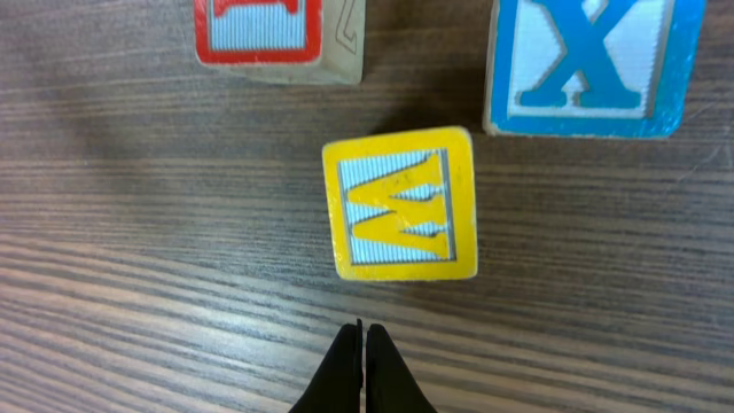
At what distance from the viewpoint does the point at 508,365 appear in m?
0.10

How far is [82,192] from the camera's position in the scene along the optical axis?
0.14 metres

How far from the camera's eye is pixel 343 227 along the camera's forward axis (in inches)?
3.08

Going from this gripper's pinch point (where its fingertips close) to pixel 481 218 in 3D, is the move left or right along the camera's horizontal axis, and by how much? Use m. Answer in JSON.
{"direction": "right", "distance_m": 0.032}

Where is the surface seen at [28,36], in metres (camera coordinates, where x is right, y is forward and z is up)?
(-0.118, 0.130, 0.060)

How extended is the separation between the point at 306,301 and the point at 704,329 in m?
0.11

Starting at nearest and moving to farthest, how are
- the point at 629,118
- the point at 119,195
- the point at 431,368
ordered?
1. the point at 629,118
2. the point at 431,368
3. the point at 119,195

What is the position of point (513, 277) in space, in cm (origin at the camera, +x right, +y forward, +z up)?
(4.1, 10.0, -1.9)

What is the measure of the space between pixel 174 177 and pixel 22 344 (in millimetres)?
120

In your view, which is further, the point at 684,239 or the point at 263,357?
the point at 263,357

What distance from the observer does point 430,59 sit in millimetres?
96

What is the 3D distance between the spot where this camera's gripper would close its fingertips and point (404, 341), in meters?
0.02

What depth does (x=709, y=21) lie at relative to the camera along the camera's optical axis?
7.9 cm

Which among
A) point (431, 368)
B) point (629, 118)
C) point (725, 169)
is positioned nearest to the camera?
point (629, 118)

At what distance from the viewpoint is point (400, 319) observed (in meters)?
0.11

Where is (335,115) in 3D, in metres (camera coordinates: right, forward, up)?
(-0.008, 0.105, 0.026)

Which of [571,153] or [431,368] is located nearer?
[571,153]

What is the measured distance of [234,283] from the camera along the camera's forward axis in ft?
0.41

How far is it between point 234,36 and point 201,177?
0.190ft

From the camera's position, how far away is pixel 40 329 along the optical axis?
15.9 centimetres

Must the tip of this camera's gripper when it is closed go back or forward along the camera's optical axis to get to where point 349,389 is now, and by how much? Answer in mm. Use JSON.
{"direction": "back", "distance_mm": 33}

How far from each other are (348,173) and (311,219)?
0.133ft

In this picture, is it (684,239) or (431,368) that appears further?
(431,368)

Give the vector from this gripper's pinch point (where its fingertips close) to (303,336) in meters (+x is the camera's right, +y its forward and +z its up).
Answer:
(-0.020, 0.028, -0.008)

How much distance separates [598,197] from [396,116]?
0.180 ft

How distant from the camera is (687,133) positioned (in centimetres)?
8.4
